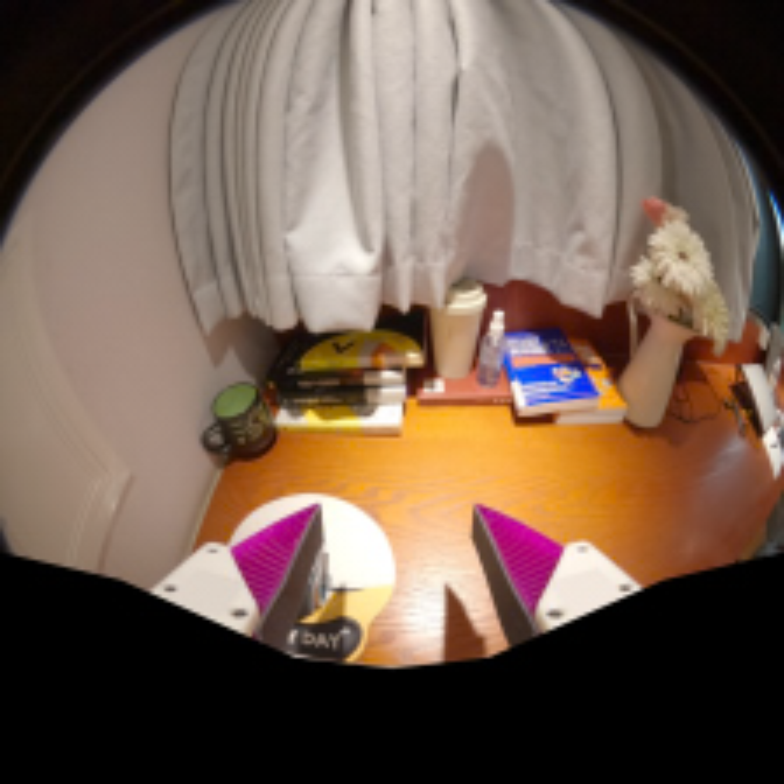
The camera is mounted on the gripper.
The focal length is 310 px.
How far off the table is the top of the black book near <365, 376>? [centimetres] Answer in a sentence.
Measured up from the table, the highest point of the black book near <365, 376> is at 7.6 cm.
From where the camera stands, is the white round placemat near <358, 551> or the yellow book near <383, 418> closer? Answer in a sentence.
Of the white round placemat near <358, 551> and the yellow book near <383, 418>, the one in front from the camera's view is the white round placemat.
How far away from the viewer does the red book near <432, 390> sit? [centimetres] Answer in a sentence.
From the look of it, the red book near <432, 390> is 51.9 cm from the camera.
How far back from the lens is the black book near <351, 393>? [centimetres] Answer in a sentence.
From the look of it, the black book near <351, 393> is 48.7 cm from the camera.
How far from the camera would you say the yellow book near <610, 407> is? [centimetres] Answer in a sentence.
The range from the camera to the yellow book near <610, 407> is 42.8 cm.
